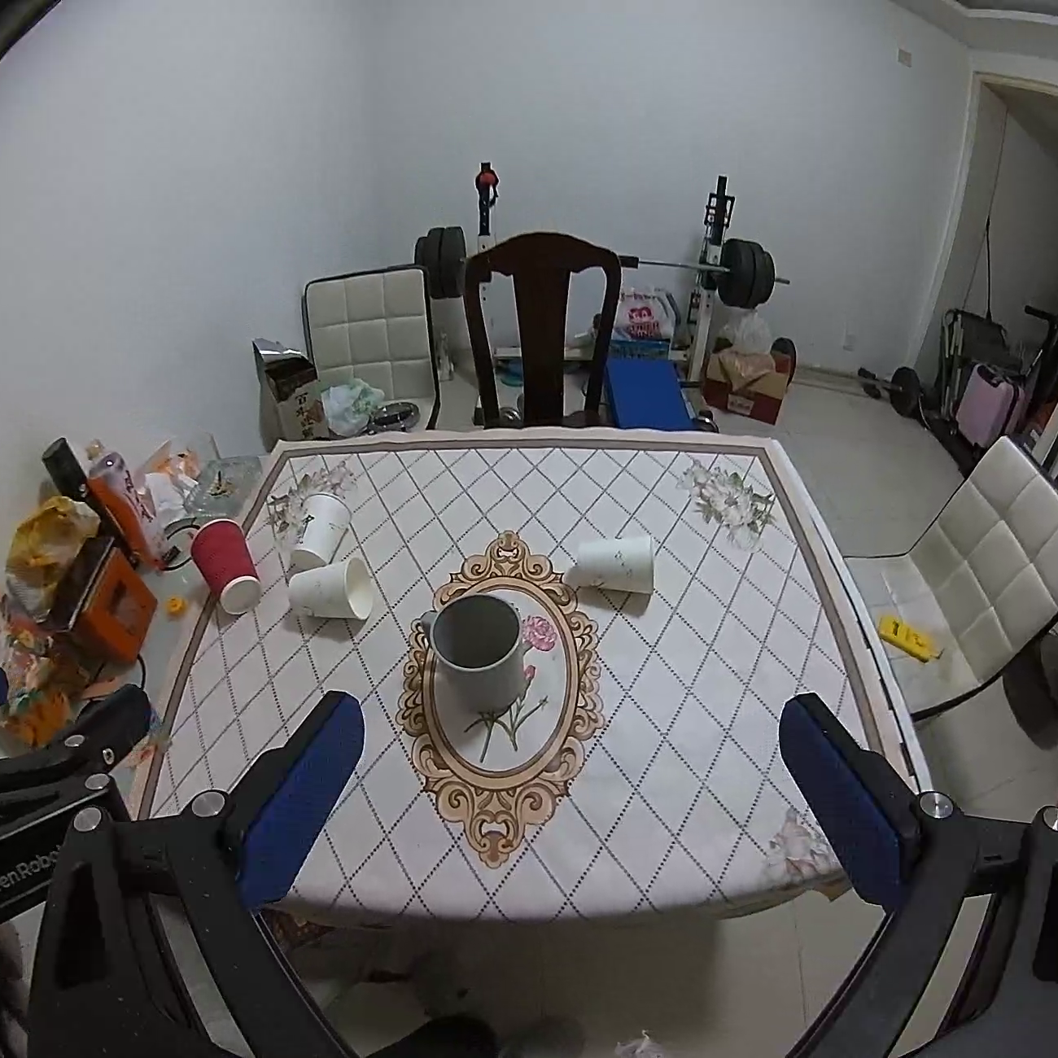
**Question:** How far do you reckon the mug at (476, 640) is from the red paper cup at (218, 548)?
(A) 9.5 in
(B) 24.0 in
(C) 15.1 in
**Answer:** (C)

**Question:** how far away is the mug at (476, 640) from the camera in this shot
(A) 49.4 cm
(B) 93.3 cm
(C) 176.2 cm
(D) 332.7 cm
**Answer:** (A)

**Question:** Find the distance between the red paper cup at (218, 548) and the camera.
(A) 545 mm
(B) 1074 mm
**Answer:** (A)

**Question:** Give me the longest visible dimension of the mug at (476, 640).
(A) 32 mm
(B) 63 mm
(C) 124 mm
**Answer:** (C)

